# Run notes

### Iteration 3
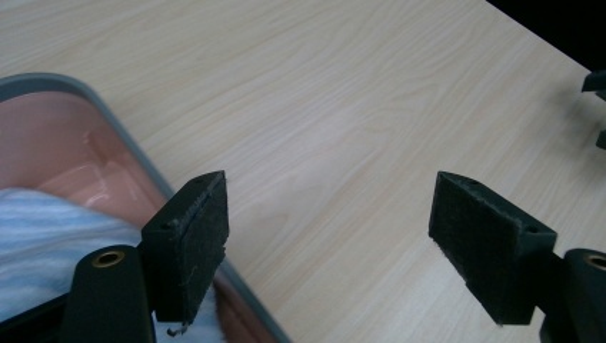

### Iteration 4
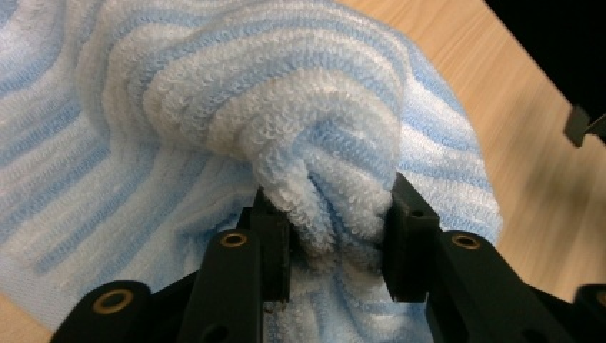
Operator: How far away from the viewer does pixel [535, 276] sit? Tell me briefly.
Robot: Approximately 8.9 inches.
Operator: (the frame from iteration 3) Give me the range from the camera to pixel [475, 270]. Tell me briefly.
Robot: About 3.1 inches from the camera.
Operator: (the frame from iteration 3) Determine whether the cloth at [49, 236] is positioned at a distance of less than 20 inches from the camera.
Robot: Yes
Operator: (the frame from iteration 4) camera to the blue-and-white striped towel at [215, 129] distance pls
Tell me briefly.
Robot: Close to 3.3 inches.
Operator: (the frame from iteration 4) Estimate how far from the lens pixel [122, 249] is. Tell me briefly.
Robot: The depth is 4.7 inches.
